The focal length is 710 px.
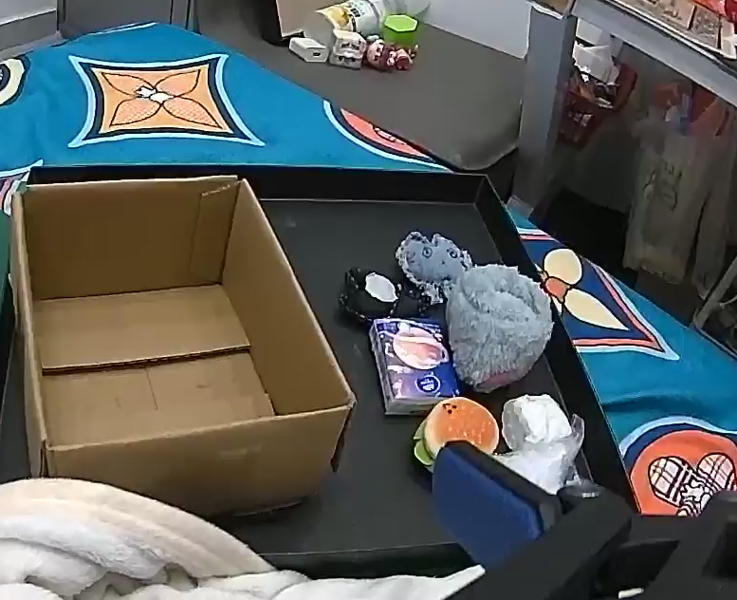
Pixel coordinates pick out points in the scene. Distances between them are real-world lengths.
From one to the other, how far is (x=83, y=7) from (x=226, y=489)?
5.570 feet

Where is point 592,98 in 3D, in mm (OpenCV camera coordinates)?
(291, -245, 839)

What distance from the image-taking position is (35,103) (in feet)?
2.066

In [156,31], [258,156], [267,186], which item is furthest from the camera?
[156,31]

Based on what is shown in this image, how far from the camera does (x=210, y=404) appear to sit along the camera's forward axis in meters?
0.424

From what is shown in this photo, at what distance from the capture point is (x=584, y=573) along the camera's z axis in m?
0.081

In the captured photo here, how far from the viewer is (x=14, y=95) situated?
2.115 ft

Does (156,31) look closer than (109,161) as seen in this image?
No

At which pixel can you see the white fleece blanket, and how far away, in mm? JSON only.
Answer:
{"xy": [119, 554], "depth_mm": 270}

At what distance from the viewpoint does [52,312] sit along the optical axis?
44.2 centimetres

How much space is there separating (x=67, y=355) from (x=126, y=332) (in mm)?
44

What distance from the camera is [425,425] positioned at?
44.0cm

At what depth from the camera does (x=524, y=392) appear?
1.694 ft

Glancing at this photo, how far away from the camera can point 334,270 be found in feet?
1.830

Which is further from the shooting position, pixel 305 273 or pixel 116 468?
pixel 305 273

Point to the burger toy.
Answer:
(457, 424)

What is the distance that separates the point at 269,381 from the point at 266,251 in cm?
8.1

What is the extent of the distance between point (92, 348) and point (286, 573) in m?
0.196

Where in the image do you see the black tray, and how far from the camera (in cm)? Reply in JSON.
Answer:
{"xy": [500, 214], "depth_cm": 62.1}

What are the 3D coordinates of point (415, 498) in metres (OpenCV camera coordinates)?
(0.033, 0.123, 0.430)
